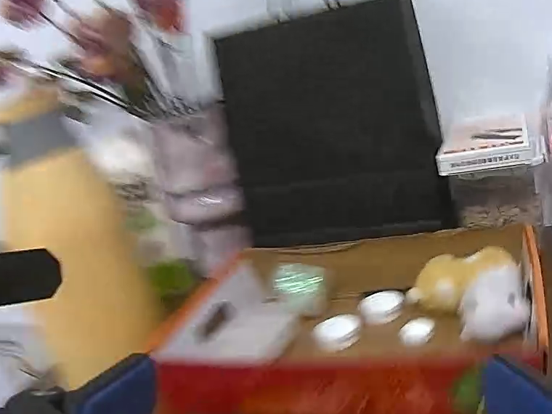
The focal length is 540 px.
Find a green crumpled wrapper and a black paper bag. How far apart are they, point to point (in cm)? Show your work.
Green crumpled wrapper: at (300, 282), depth ≈ 57.1 cm
Black paper bag: at (333, 126), depth ≈ 61.0 cm
Offset across the image ≈ 17.7 cm
Depth offset = 61.0 - 57.1 = 3.9 cm
Total distance = sqrt(offset across the image^2 + depth offset^2) = sqrt(17.7^2 + 3.9^2) = 18.1 cm
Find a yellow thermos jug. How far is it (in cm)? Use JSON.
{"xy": [71, 242], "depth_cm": 47.3}
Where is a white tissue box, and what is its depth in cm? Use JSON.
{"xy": [231, 333], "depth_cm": 52.5}
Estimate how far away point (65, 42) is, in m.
0.781
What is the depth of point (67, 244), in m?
0.471
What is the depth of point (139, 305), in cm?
52.8
